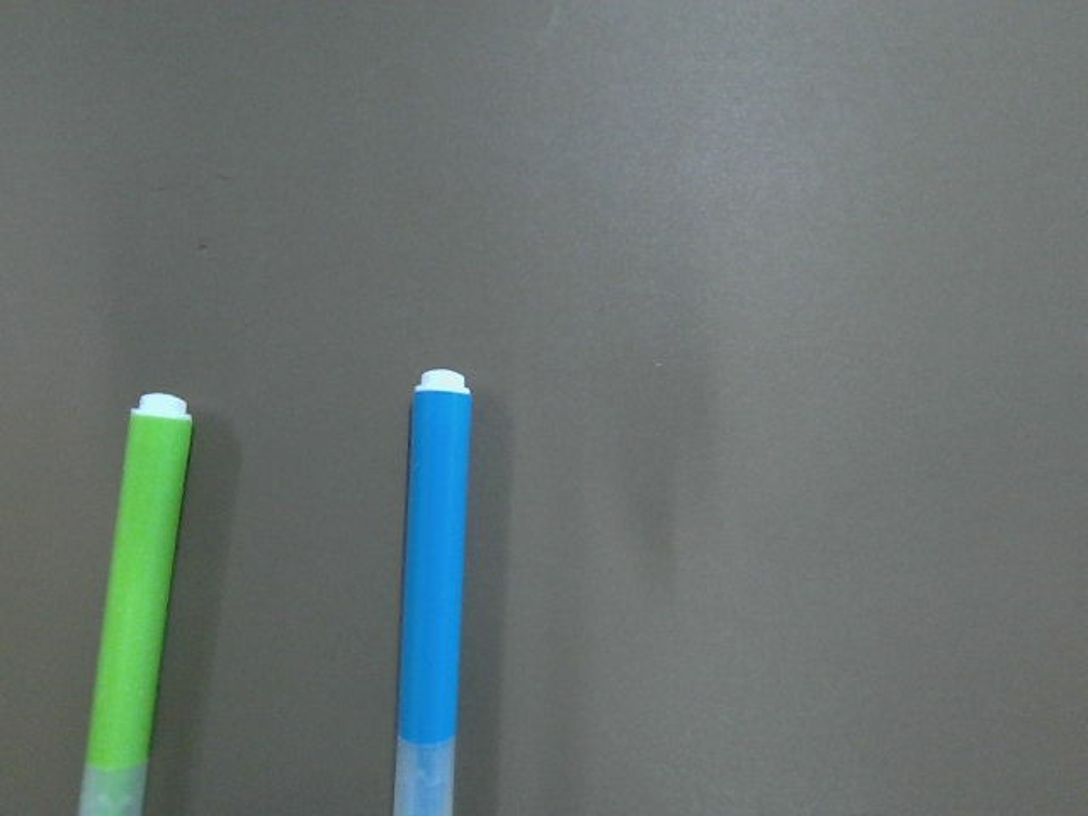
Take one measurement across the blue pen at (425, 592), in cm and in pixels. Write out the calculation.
True span ≈ 1.5 cm
Edge pixels: (403, 591), (461, 594)
Span in pixels = sqrt((461 - 403)^2 + (594 - 591)^2) = 58 px
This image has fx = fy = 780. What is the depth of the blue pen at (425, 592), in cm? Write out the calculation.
Distance = focal length * true span / span in pixels = 780 * 1.5 / 58 = 20.2 cm
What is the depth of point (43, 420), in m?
0.221
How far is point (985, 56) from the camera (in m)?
0.235
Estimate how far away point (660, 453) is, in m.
0.224
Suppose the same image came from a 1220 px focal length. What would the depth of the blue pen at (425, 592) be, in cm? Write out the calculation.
Distance = focal length * true span / span in pixels = 1220 * 1.5 / 58 = 31.6 cm
